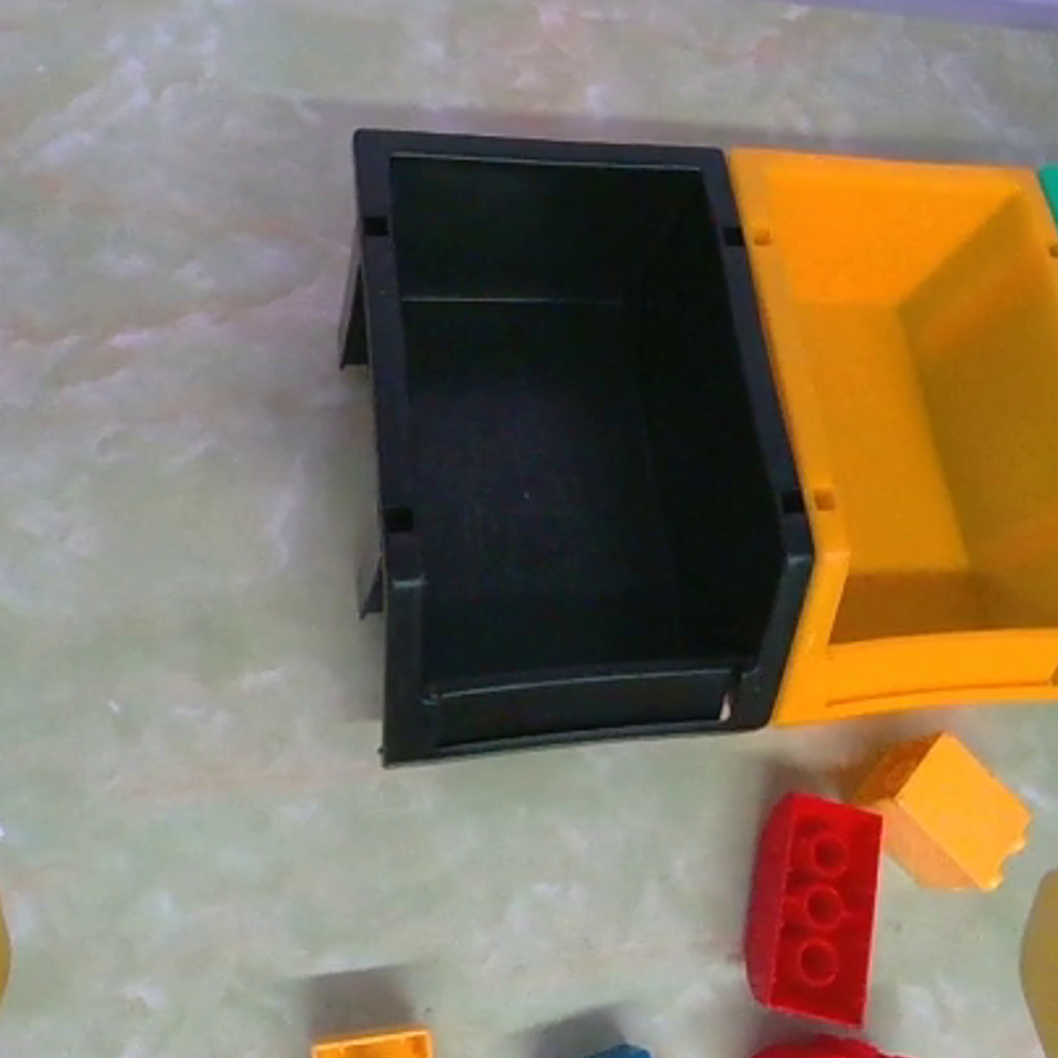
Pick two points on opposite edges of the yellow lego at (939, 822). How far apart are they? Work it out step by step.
Real size: about 4.1 cm
Edge pixels: (899, 862), (988, 774)
Size in pixels = sqrt((988 - 899)^2 + (862 - 774)^2) = 125 px
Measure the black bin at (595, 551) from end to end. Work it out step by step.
Real size: about 18.2 cm
Edge pixels: (551, 142), (601, 737)
Size in pixels = sqrt((601 - 551)^2 + (737 - 142)^2) = 597 px
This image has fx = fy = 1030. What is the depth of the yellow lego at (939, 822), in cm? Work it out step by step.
Distance from the camera = focal length * real size / size in pixels = 1030 * 4.1 / 125 = 33.8 cm
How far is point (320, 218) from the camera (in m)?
0.382
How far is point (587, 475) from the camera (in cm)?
36.7
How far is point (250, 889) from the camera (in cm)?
29.9
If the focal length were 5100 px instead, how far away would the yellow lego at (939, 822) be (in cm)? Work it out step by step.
Distance from the camera = focal length * real size / size in pixels = 5100 * 4.1 / 125 = 167.3 cm
